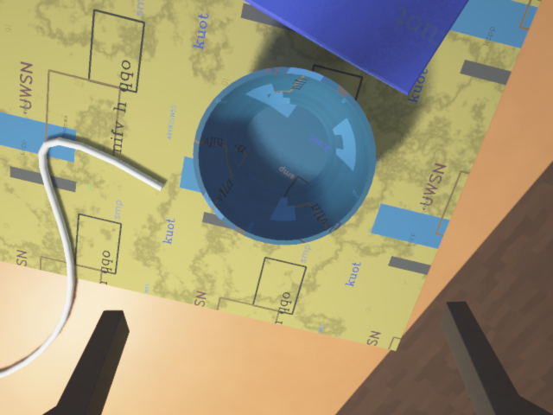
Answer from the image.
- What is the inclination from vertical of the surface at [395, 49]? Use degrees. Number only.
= 90
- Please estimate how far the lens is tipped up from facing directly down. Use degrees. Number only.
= 21
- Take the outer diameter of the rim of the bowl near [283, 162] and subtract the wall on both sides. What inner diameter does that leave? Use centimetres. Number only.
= 10.9
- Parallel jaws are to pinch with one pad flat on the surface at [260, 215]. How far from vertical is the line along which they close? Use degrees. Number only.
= 60
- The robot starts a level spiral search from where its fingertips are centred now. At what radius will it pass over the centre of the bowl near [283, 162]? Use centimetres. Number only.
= 1.3
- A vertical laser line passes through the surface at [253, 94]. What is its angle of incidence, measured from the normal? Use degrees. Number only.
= 57
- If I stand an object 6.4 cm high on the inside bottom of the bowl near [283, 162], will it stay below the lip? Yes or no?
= No
